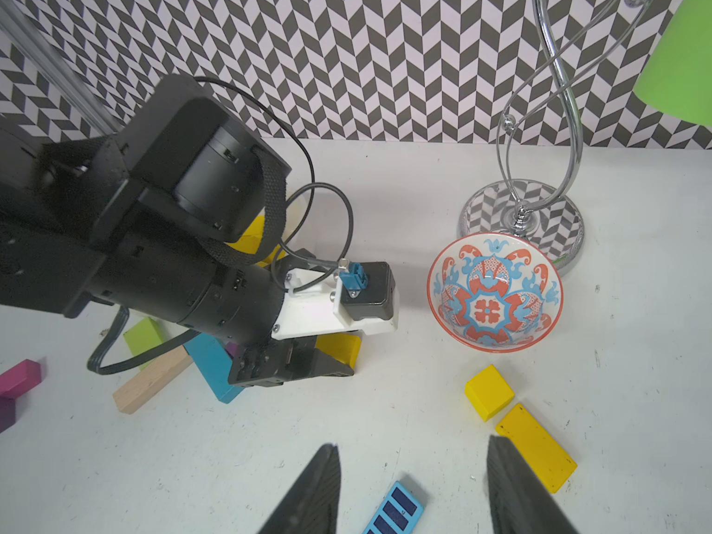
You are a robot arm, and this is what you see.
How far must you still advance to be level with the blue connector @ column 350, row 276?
About 0.127 m.
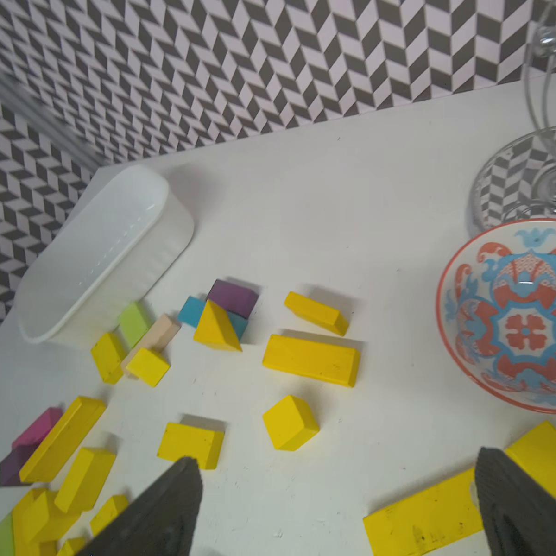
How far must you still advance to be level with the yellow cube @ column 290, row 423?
About 0.117 m.
